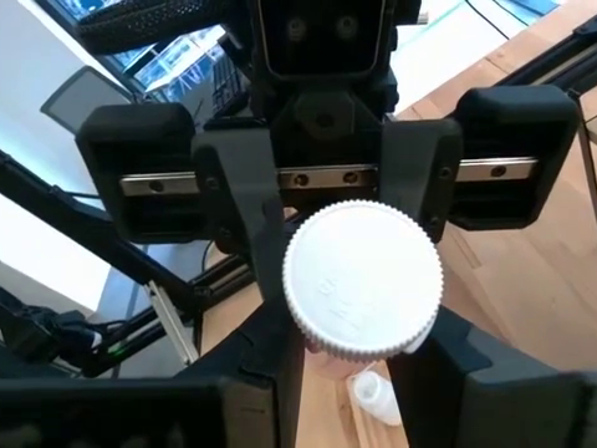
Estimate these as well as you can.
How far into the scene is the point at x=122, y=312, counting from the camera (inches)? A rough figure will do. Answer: Roughly 105 in
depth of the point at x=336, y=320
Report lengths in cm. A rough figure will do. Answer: Roughly 7 cm
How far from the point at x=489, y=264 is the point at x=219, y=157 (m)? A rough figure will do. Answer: Roughly 0.37 m
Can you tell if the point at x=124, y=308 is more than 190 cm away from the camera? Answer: Yes
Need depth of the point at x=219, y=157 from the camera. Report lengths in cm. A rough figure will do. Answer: Roughly 14 cm
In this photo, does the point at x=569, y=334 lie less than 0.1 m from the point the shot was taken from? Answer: No
